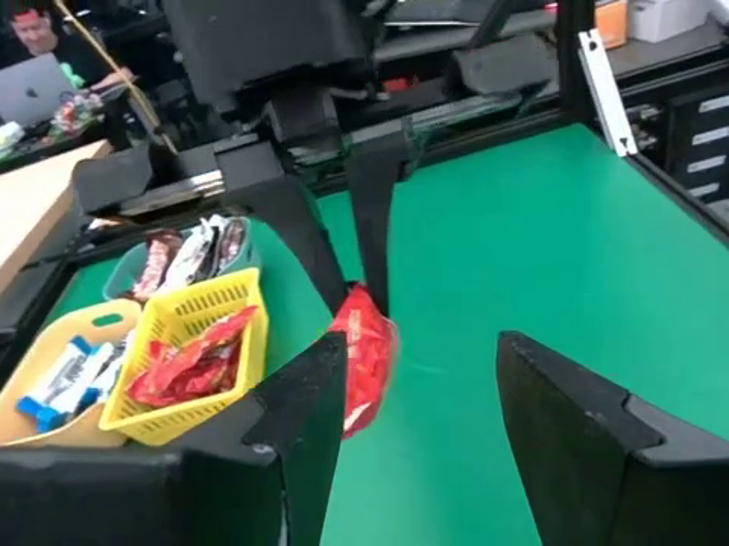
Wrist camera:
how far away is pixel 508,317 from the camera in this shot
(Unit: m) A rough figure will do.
0.41 meters
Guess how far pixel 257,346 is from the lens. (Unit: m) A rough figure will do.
0.41 meters
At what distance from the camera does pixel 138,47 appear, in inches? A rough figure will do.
115 inches
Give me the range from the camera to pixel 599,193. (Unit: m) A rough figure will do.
0.50 meters
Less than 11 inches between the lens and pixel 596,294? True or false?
False
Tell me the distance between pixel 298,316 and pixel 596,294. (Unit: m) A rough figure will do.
0.27 meters
